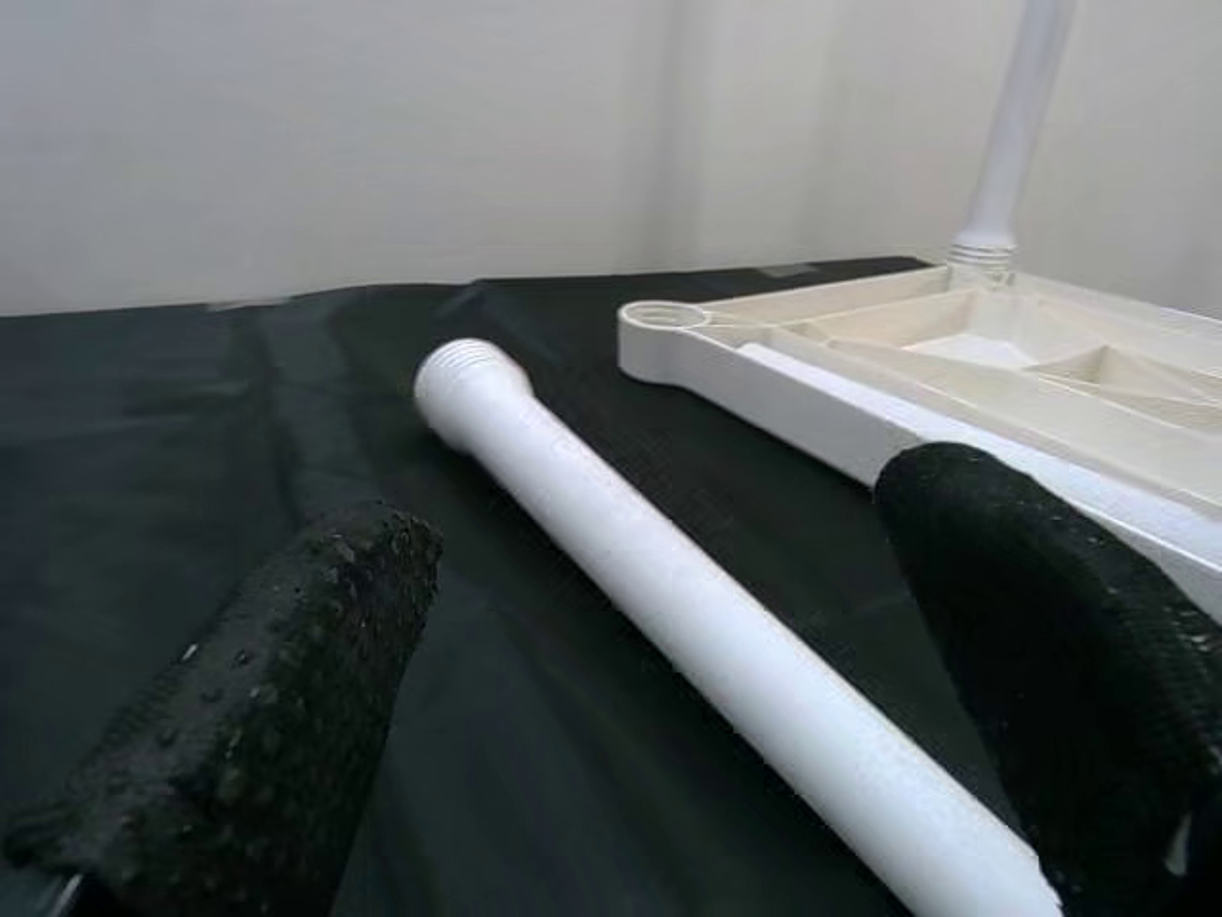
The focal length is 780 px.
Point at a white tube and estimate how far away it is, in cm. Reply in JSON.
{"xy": [919, 830], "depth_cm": 16.4}
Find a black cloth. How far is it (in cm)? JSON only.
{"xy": [558, 778], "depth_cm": 20.0}
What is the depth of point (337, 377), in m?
0.424
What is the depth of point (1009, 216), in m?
0.590
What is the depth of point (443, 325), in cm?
51.1
